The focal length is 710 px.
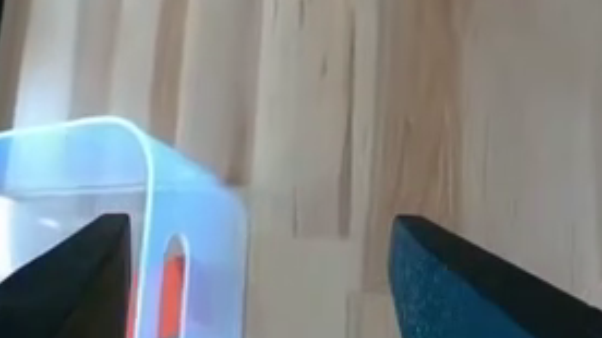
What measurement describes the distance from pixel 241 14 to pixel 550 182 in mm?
157

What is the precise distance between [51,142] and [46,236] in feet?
0.297

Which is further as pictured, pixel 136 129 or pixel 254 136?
pixel 254 136

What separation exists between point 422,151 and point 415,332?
18.5 cm

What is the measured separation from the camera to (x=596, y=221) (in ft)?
0.817

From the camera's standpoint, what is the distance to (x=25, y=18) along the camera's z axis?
403mm

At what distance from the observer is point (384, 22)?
11.75 inches

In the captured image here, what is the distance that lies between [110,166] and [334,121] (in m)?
0.102

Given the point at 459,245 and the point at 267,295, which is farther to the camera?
the point at 267,295

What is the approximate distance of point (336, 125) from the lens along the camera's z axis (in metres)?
0.299

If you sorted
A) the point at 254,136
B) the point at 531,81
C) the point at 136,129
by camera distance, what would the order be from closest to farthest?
1. the point at 136,129
2. the point at 531,81
3. the point at 254,136

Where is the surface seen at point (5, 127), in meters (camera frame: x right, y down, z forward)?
(-0.170, -0.024, 0.388)

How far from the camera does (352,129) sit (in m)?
0.295

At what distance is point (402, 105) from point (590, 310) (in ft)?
0.691

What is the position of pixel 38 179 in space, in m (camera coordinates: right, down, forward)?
(-0.134, 0.006, 0.348)

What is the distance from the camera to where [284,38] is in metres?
0.318

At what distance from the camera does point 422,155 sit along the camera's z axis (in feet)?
0.918

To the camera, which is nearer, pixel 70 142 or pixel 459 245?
pixel 459 245

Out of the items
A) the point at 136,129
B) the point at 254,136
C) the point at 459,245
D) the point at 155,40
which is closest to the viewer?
the point at 459,245

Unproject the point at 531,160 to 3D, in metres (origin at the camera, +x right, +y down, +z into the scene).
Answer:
(0.080, -0.004, 0.262)

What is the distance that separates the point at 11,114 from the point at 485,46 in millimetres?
261

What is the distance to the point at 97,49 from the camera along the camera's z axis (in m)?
0.370

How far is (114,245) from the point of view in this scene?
9.0 centimetres
